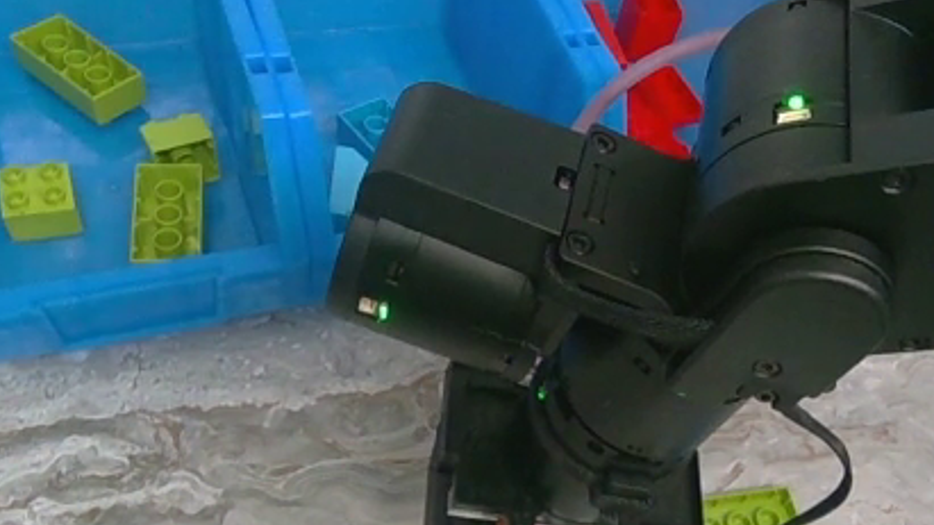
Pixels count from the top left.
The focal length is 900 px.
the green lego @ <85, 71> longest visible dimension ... 7 cm
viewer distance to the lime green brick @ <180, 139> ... 45 cm
